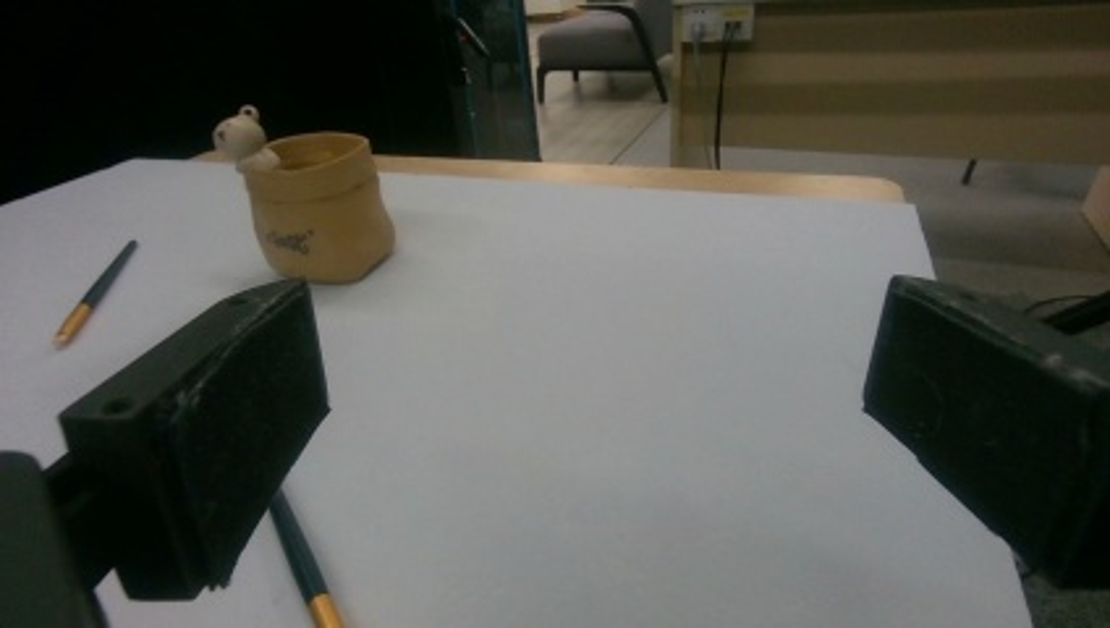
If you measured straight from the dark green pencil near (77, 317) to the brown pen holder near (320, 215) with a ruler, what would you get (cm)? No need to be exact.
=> Roughly 17 centimetres in a straight line.
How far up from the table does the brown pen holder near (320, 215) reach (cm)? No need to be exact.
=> It's 8 centimetres tall.
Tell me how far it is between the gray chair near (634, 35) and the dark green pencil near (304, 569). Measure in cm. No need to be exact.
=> Somewhere around 353 centimetres.
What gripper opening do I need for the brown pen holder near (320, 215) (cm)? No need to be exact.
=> Just about 8 centimetres.
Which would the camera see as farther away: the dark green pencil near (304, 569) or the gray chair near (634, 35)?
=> The gray chair sits farther back.
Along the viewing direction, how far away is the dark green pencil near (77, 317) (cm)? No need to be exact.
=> The dark green pencil near (77, 317) sits about 35 centimetres away.
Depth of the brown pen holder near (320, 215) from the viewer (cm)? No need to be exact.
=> I'd estimate 34 centimetres.
